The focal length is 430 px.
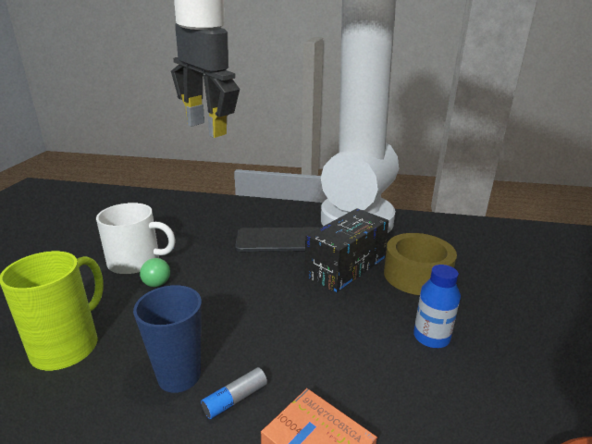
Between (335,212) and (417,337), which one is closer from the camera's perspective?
(417,337)

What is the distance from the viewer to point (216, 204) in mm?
898

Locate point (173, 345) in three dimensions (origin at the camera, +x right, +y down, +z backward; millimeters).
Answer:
(-123, 124, -432)

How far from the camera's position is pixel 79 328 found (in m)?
0.498

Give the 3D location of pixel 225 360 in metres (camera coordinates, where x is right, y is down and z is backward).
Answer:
(-0.085, 0.166, -0.514)

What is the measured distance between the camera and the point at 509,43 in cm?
206.5

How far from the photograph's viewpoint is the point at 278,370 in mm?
501

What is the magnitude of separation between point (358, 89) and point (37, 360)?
1.882 ft

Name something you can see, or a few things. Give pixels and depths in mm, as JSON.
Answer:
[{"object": "phone", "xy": [272, 239], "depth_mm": 757}, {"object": "ball", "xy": [154, 272], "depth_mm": 618}, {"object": "mug", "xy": [53, 307], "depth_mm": 465}]

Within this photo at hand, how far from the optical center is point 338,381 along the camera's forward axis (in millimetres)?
488

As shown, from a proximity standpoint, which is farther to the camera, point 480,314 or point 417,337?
point 480,314

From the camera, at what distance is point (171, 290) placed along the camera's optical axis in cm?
47.4

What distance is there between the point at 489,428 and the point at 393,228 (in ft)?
1.391

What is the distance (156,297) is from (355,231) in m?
0.308

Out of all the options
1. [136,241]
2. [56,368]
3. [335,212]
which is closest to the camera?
[56,368]

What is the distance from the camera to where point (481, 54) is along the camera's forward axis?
6.915 ft

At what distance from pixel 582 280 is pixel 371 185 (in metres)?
0.357

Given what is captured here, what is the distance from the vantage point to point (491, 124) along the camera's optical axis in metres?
2.247
